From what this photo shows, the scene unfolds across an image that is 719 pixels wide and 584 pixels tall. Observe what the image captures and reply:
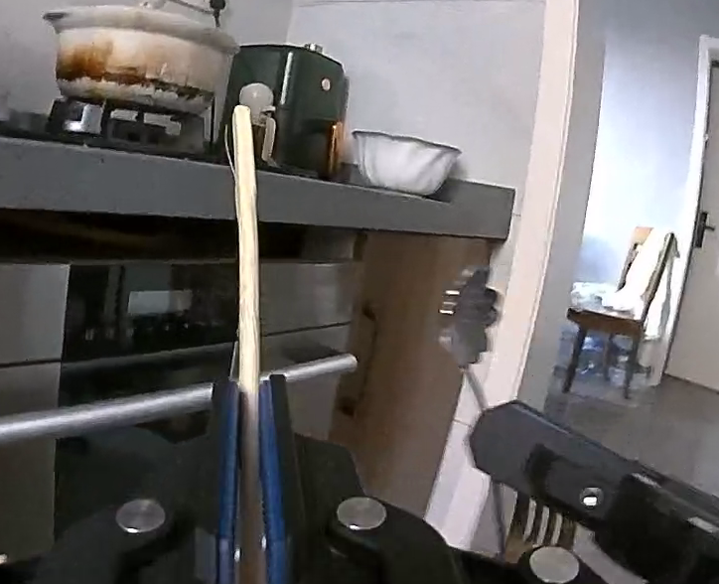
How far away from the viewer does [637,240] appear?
3037 mm

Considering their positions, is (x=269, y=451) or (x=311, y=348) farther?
(x=311, y=348)

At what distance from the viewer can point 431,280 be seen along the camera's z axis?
909 millimetres

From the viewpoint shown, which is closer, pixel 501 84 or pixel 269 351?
pixel 269 351

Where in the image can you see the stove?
(91,118)

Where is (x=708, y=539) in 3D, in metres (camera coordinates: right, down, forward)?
(0.071, 0.049, 0.100)

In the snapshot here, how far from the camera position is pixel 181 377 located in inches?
20.90

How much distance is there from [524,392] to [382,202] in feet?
1.978

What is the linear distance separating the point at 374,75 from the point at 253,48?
25.9 cm

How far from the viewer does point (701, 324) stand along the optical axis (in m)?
3.314

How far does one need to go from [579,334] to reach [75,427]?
2907 millimetres

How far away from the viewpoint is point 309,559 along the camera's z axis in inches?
2.97

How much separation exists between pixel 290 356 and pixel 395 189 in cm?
43.6

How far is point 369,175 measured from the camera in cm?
101.8

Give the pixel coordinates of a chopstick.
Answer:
(245, 252)

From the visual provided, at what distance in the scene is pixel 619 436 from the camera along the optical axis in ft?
7.828

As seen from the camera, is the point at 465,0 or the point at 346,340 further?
the point at 465,0

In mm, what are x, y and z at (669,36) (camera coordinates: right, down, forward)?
(1919, -1442, 3081)

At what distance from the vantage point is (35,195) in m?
0.341
